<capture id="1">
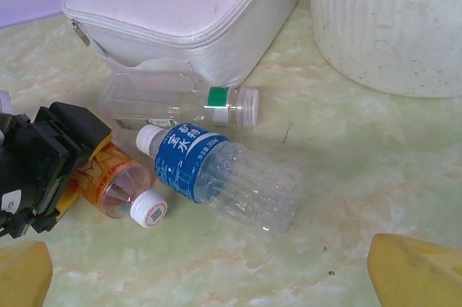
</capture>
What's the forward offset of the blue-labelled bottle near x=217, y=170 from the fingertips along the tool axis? Along where the gripper points, the separation between its tips and the blue-labelled bottle near x=217, y=170 is 163 millimetres.
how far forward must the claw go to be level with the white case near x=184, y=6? In the gripper's forward direction, the gap from the tips to the white case near x=184, y=6 measures 282 millimetres.
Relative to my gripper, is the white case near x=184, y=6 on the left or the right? Relative to the gripper, the white case near x=184, y=6 is on the left.
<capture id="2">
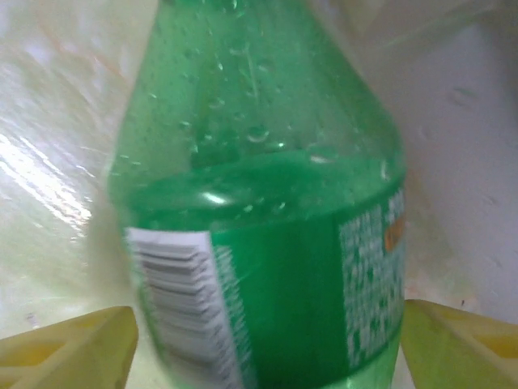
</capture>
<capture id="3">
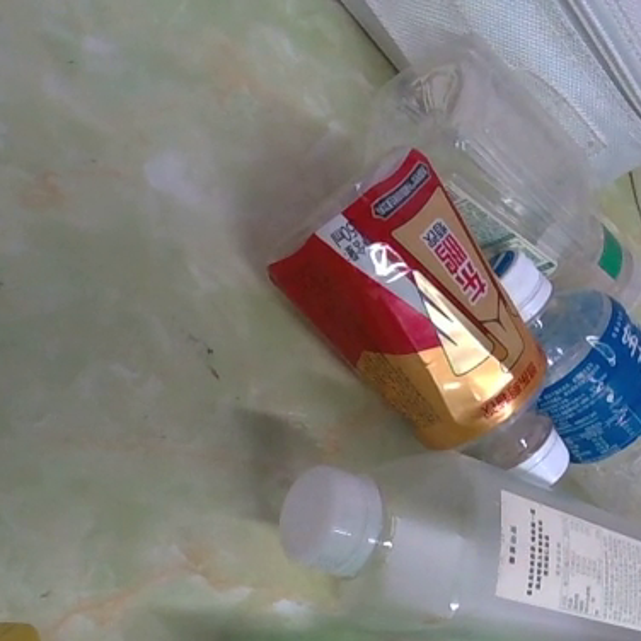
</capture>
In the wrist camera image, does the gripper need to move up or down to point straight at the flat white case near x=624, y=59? In the camera picture, the jaws need to travel toward the flat white case near x=624, y=59 by going up.
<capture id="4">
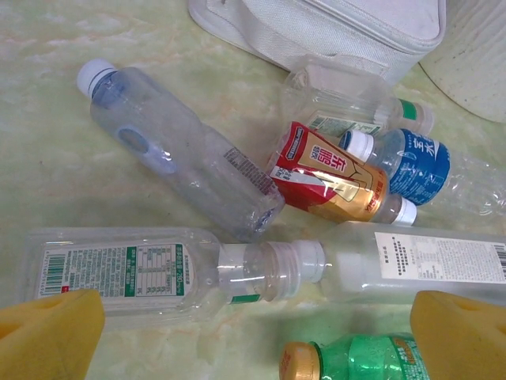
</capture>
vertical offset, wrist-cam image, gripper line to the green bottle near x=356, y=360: The up/down move of the end effector in its own frame that lines it up with the green bottle near x=356, y=360 is 115 millimetres down.
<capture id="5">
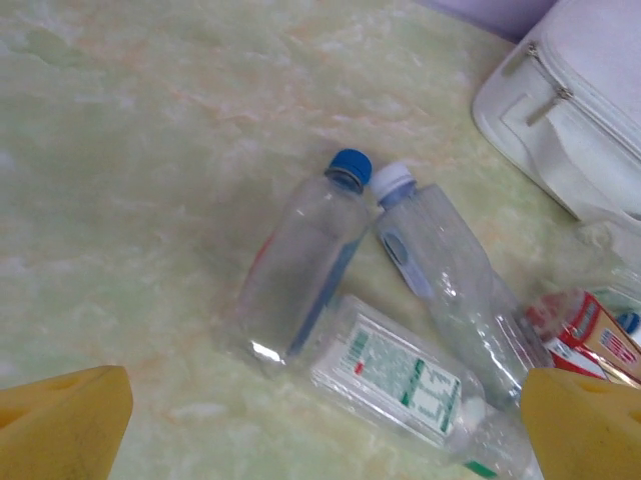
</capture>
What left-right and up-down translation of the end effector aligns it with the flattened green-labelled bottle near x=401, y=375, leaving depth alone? The alignment correction needed for the flattened green-labelled bottle near x=401, y=375 in the gripper's own frame is 40 millimetres to the right and 93 millimetres down.
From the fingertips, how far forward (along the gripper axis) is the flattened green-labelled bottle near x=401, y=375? The approach-axis offset between the TCP and the flattened green-labelled bottle near x=401, y=375 is 80 millimetres.
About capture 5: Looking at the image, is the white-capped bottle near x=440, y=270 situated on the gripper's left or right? In the photo, the white-capped bottle near x=440, y=270 is found to the right of the gripper.
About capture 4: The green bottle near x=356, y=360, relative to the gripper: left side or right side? Relative to the gripper, the green bottle near x=356, y=360 is on the right.
